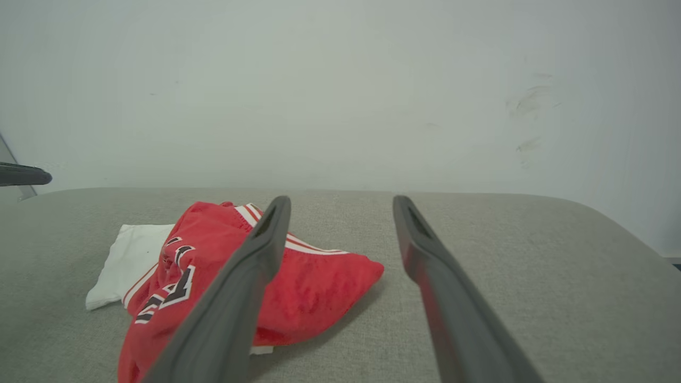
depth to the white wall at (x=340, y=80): 541 mm
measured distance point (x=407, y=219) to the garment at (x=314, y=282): 140 mm
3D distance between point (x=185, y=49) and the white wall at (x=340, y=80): 344 mm
